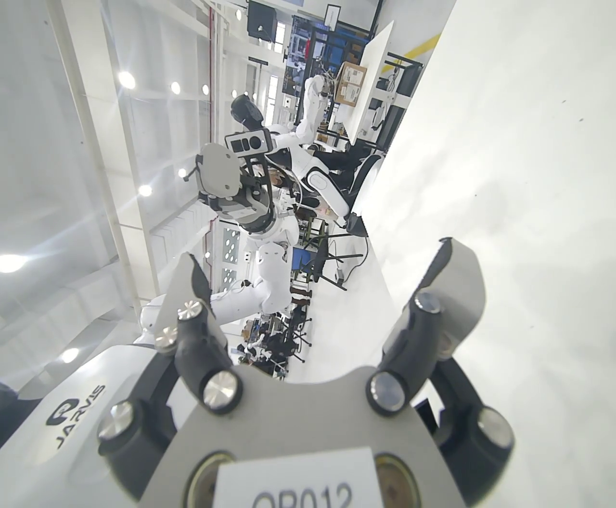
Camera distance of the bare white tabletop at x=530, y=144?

19.9 cm

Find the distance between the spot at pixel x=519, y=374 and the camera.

16.3 cm

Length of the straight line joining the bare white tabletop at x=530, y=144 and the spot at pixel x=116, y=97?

429.8 cm

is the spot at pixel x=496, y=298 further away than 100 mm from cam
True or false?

True

